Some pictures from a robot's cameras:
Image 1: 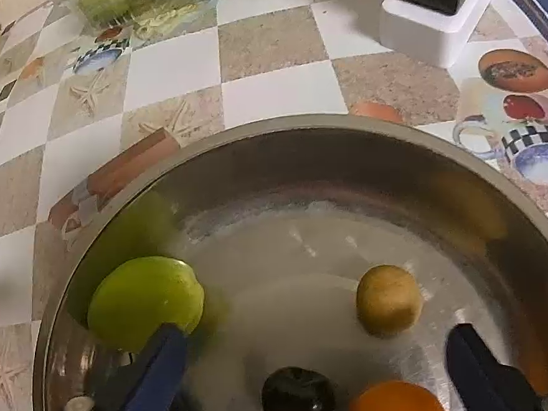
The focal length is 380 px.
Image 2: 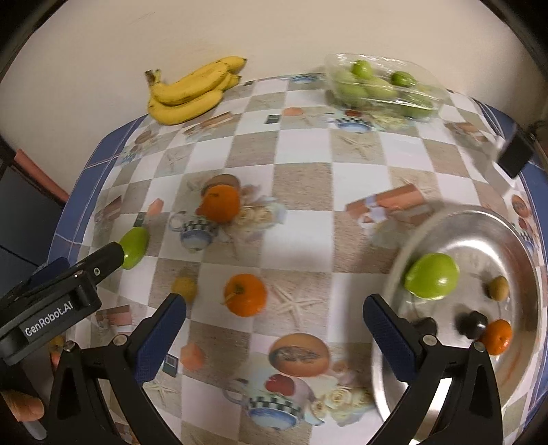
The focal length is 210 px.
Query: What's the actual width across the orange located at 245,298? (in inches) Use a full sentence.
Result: To fit around the orange located at 245,298, the fingers should spread 1.4 inches.
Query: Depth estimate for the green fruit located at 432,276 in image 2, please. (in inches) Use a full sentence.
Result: From the lens, the green fruit located at 432,276 in image 2 is about 5.0 inches away.
